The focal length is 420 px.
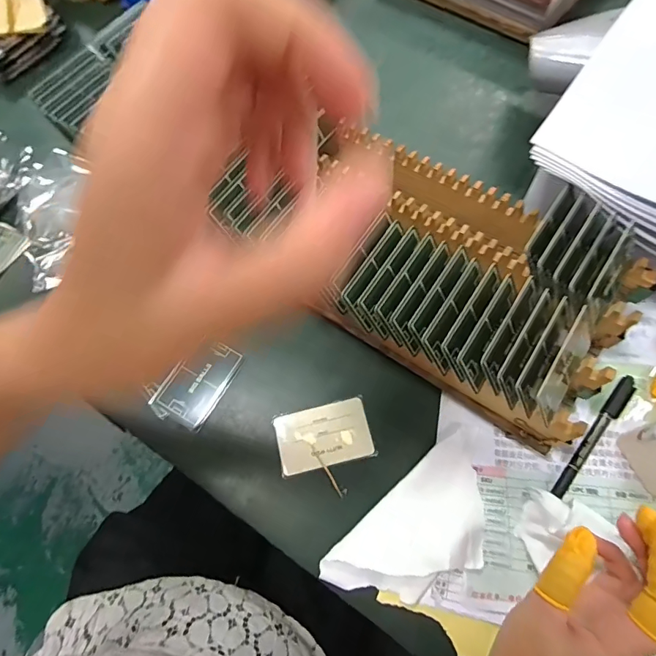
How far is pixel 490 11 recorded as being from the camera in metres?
0.561

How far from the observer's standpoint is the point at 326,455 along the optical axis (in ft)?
1.260

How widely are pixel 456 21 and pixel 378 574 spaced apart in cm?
70.2

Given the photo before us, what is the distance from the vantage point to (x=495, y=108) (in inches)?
20.68

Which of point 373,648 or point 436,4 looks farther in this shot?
point 436,4

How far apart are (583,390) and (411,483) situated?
0.538ft

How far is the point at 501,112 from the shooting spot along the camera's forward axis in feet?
1.710

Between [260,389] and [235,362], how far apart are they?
3.8 centimetres

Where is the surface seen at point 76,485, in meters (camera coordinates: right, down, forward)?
(-0.659, 0.411, 1.100)

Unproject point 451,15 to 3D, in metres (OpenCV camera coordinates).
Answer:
(0.177, -0.450, 0.604)

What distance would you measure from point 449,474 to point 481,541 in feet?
0.182

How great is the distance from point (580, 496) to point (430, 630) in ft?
0.546

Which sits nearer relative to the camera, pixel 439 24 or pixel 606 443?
pixel 606 443

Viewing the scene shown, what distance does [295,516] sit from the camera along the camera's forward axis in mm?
368

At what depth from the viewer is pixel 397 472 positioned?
0.371 m

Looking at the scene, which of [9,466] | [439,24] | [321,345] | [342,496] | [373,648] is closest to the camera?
[342,496]

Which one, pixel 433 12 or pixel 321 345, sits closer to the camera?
pixel 321 345

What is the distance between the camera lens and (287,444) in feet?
1.278

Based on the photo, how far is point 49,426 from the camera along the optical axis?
1160mm

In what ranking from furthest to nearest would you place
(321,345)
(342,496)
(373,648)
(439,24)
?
(439,24), (373,648), (321,345), (342,496)

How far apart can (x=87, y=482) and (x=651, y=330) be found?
123.9cm

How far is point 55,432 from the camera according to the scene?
1.163 m

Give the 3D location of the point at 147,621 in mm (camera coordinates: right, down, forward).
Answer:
(-164, 267, 382)
